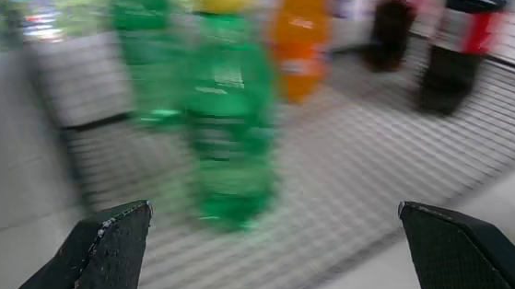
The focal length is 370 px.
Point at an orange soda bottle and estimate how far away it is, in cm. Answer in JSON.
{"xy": [300, 28], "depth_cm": 33.0}
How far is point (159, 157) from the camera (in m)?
0.325
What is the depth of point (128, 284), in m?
0.083
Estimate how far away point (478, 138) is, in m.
0.319
